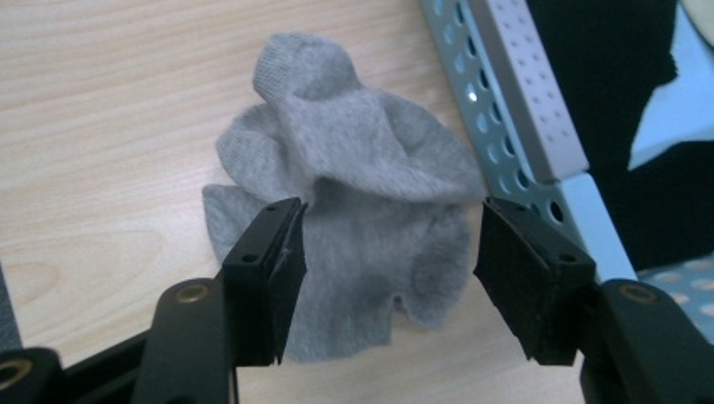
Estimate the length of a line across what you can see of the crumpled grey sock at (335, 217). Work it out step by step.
Real size ≈ 13.9 cm
Opposite edges: (223, 133), (452, 305)
Apparent size = √((452 - 223)² + (305 - 133)²) = 286 px
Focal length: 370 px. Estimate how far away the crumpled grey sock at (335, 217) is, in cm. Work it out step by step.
Distance = focal length · real size / apparent size = 370 · 13.9 / 286 = 18.0 cm
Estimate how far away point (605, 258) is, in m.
0.105
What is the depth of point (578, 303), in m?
0.072
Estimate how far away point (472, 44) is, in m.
0.155
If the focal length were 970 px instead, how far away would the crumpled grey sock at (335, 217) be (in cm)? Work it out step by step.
Distance = focal length · real size / apparent size = 970 · 13.9 / 286 = 47.1 cm
